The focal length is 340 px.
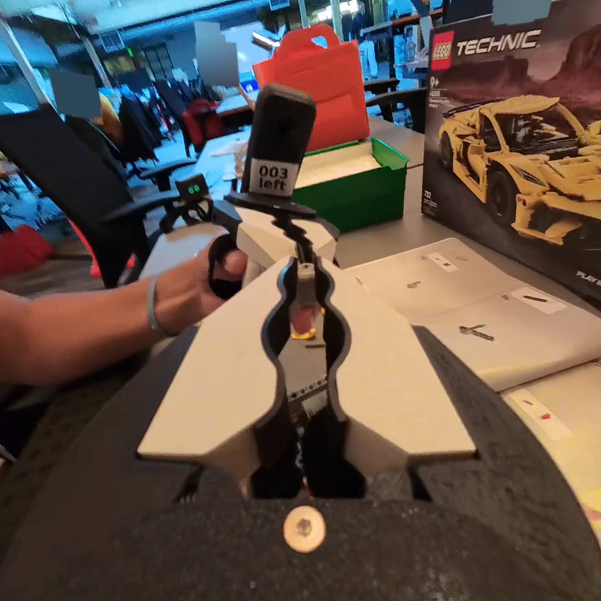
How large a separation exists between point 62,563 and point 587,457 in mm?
305

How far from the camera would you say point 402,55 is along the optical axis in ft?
12.899

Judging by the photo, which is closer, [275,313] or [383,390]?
[383,390]

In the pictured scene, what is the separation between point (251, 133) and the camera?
261 mm

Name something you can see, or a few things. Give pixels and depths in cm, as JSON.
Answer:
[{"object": "Lego box", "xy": [570, 163], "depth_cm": 32.5}, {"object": "part-built model", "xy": [307, 388], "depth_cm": 29.1}, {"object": "green bin", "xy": [357, 190], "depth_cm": 55.3}, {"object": "open instruction booklet", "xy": [496, 311], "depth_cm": 35.2}]

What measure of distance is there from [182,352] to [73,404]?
36.7 centimetres

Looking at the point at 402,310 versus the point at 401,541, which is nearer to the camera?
the point at 401,541

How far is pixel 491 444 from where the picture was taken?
64mm

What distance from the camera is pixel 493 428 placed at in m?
0.067

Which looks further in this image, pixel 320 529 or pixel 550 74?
pixel 550 74

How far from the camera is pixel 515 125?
0.368 meters

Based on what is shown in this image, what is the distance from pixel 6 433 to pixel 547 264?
704mm

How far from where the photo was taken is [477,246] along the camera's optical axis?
0.477 m

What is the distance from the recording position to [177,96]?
3.125 m

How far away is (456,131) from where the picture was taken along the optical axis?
45.2 cm

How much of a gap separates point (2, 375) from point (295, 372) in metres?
0.326

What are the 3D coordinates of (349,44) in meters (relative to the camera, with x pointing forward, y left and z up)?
(0.924, -0.139, 0.710)

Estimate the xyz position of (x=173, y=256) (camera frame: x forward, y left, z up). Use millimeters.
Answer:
(685, 252, 88)
